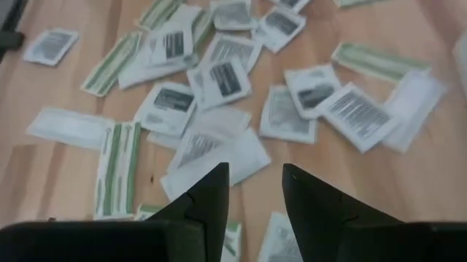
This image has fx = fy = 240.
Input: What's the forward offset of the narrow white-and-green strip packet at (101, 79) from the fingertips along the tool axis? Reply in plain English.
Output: Along where the gripper points, the separation between its tips and the narrow white-and-green strip packet at (101, 79) is 156 mm.
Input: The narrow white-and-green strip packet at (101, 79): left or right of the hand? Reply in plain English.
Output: Relative to the end effector, the narrow white-and-green strip packet at (101, 79) falls on the left.
